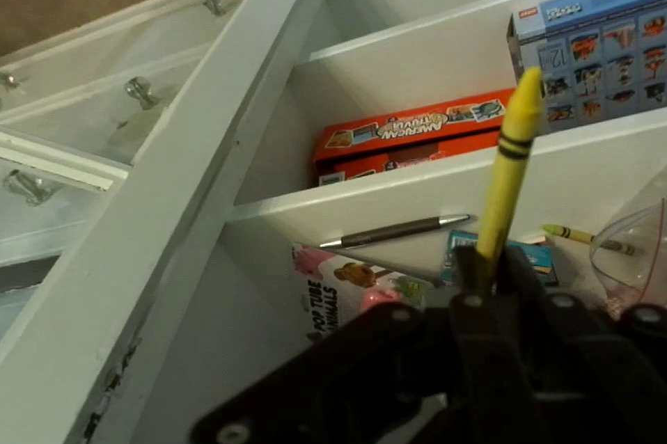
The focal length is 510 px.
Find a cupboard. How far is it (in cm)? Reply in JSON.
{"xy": [153, 218], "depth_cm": 36.7}
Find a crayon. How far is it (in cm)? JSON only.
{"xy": [506, 172], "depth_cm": 13.9}
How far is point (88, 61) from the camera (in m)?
0.86
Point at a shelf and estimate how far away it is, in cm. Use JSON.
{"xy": [305, 225], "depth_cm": 44.9}
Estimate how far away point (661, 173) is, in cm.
37.8
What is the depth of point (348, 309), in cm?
50.9
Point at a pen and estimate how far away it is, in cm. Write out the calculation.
Pixel: (397, 232)
Endpoints: (320, 248), (471, 215)
Size in the image = sqrt((471 - 320)^2 + (248 - 215)^2) = 155 px
True size ≈ 13.9 cm
Depth = focal length * true size / size in the image = 510 * 13.9 / 155 = 45.7 cm
